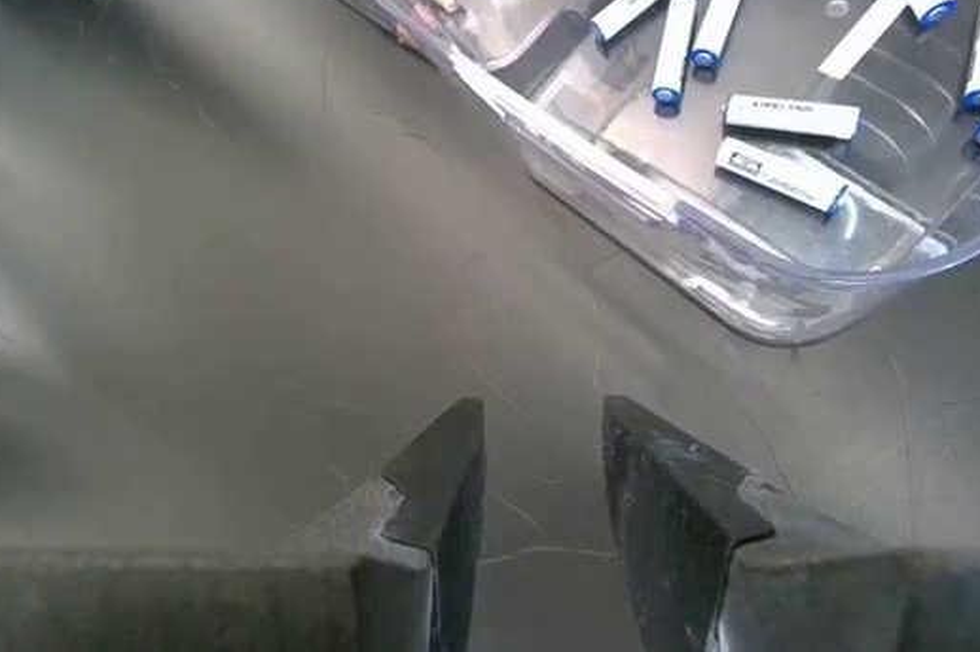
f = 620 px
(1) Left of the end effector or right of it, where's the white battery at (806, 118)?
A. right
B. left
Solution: A
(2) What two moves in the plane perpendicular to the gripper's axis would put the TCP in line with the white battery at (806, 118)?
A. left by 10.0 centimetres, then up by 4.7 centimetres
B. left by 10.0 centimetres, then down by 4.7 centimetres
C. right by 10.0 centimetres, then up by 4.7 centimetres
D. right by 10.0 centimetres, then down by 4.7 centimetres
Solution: C
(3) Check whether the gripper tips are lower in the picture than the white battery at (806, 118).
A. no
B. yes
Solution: B
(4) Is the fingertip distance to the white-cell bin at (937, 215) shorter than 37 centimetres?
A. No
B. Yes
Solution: B
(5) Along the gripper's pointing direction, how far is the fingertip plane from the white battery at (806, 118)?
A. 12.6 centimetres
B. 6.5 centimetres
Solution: A
